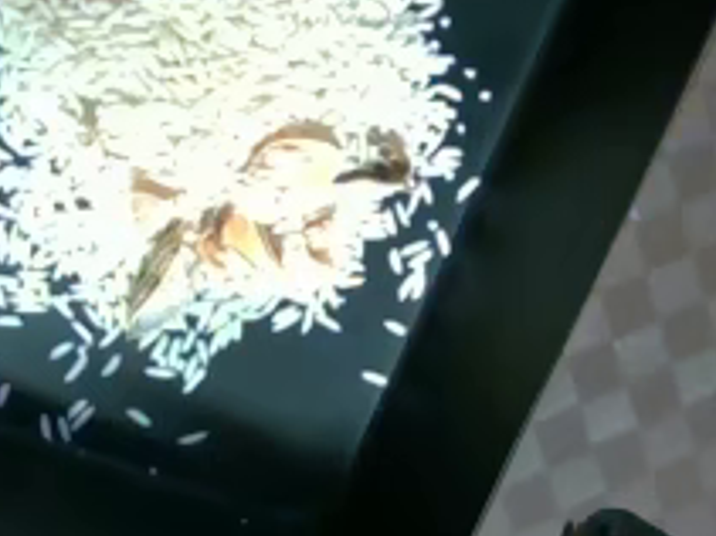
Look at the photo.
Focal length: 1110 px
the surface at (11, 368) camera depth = 0.230 metres
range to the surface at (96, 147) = 0.222 metres
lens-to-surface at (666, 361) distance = 0.282 metres
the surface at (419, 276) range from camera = 0.256 metres
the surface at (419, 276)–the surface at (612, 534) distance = 0.161 metres
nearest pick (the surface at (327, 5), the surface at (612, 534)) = The surface at (612, 534)
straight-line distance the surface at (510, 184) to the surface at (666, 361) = 0.064 metres
